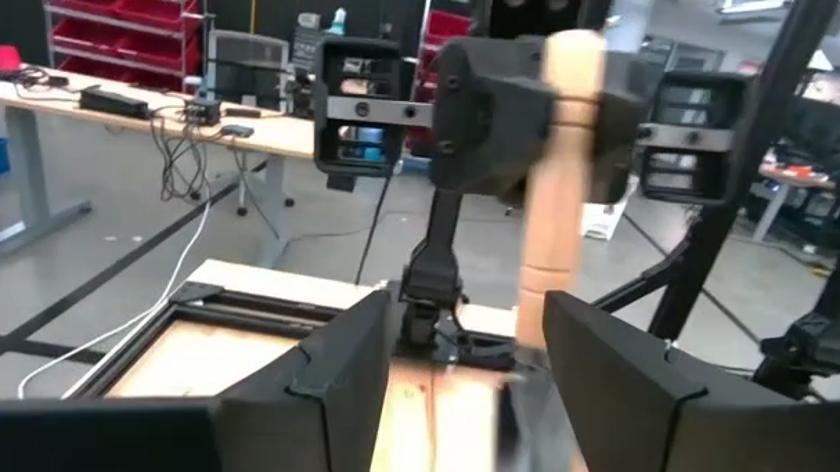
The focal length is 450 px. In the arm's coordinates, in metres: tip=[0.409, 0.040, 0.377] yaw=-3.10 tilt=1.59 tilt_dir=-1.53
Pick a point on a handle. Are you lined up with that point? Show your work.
Handle: at (557, 164)
Going straight down, the gripper lands: below the image
Error right in the image ≈ 0.020 m
Error up in the image ≈ 0.032 m
Image right, in the arm's axes = (cos(yaw), sin(yaw)) = (cos(-3.10), sin(-3.10)) = (-0.999, -0.042)
Image up, in the arm's axes = (-sin(yaw), cos(yaw)) = (0.042, -0.999)
Move = error right * image right + error up * image up = 0.020 * (-0.999, -0.042) + 0.032 * (0.042, -0.999) = (-0.019, -0.033) m
Goal = tip + move = (0.409, 0.040) + (-0.019, -0.033) = (0.390, 0.007) m
Length of the move = sqrt((-0.019)^2 + (-0.033)^2) = 0.038 m
Lined up (within 0.02 m)? 0.038 >= 0.02, so no
